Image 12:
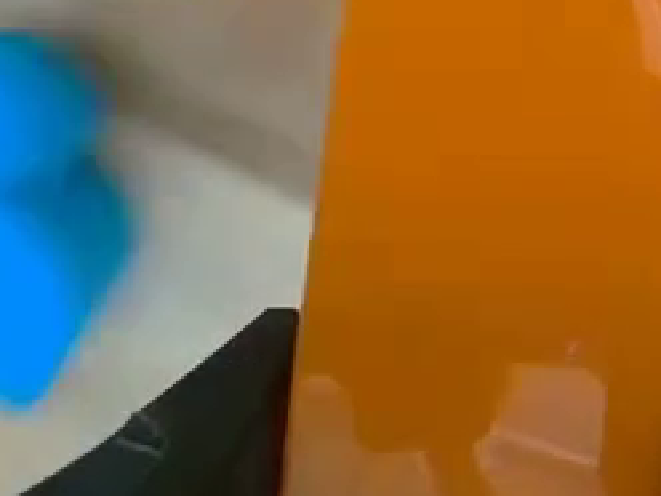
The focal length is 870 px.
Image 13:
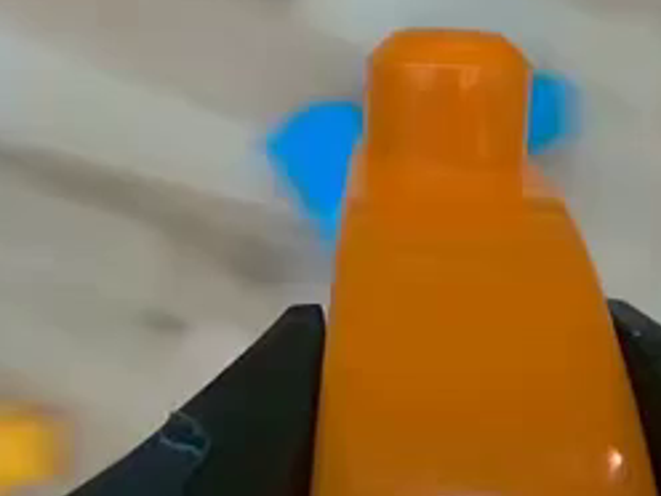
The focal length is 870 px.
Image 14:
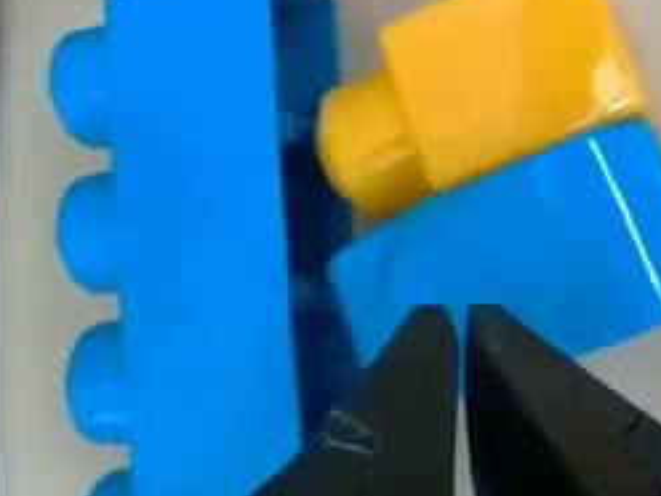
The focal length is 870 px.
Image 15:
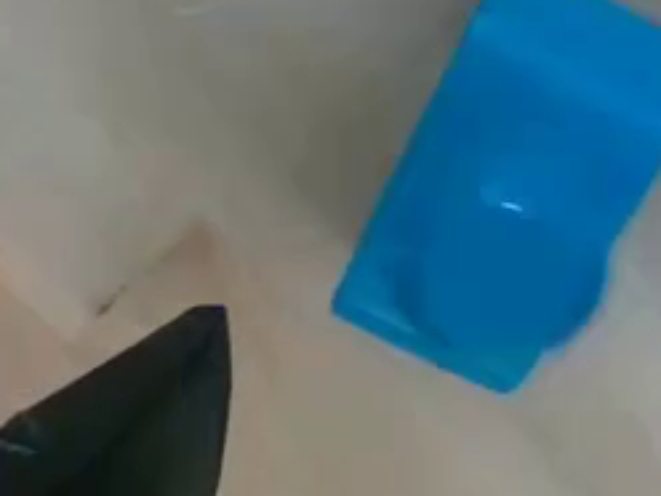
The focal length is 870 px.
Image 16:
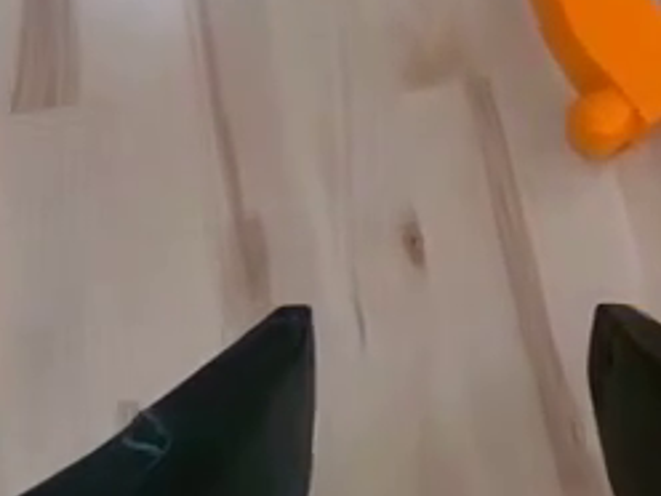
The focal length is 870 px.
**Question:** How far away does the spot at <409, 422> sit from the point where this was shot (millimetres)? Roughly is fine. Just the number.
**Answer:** 344

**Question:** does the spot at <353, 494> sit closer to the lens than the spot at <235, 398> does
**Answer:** no

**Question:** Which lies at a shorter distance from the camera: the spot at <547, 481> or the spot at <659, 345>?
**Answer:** spot at <659, 345>

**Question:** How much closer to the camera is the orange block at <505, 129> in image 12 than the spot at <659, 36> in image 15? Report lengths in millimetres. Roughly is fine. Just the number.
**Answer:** 58

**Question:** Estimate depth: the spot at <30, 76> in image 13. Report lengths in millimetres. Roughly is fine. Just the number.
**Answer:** 380

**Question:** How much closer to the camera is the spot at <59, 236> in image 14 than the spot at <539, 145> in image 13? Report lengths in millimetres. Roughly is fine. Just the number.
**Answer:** 132

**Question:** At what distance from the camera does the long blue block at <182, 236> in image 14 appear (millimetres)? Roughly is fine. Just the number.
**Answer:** 170

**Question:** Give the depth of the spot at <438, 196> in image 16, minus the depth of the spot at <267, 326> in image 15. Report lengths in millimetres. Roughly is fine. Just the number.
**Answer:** 191

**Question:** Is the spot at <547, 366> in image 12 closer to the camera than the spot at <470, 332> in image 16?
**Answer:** yes

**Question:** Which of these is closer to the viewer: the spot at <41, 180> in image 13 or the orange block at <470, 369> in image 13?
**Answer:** orange block at <470, 369> in image 13

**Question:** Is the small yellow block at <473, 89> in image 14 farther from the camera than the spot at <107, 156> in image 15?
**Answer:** no

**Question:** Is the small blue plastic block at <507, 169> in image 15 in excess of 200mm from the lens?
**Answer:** no

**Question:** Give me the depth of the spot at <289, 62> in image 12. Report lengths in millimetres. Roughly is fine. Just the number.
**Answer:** 169

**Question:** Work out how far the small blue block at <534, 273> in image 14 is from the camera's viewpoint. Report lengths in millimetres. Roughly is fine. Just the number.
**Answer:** 128

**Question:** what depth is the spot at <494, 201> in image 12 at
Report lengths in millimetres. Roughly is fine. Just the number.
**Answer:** 72

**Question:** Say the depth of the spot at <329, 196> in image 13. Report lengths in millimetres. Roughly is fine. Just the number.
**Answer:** 327

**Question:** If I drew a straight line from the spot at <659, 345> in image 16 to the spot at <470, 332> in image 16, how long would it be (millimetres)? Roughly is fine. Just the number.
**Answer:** 265

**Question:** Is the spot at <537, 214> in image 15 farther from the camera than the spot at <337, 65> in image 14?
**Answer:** no

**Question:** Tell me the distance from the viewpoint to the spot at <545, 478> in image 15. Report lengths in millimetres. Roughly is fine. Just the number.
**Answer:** 175

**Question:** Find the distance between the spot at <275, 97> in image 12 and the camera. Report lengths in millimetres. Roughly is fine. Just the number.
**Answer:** 173

